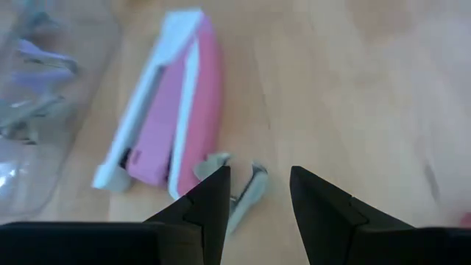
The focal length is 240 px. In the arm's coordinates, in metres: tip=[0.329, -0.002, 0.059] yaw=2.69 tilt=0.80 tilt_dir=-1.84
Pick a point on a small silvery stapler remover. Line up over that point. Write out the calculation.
Small silvery stapler remover: pixel (243, 189)
Where the gripper would land: (270, 202)
Error right in the picture ≈ -0.019 m
Error up in the picture ≈ 0.009 m
Picture right, in the arm's axes = (cos(yaw), sin(yaw)) = (cos(2.69), sin(2.69)) = (-0.900, 0.436)
Picture up, in the arm's axes = (-sin(yaw), cos(yaw)) = (-0.436, -0.900)
Move = error right × picture right + error up × picture up = -0.019 × (-0.900, 0.436) + 0.009 × (-0.436, -0.900) = (0.013, -0.016) m
Target = tip + move = (0.329, -0.002) + (0.013, -0.016) = (0.342, -0.018) m
Distance to move = √(0.013² + (-0.016)²) = 0.021 m
Lined up before moving (within 0.02 m)? 0.021 ≥ 0.02, so no
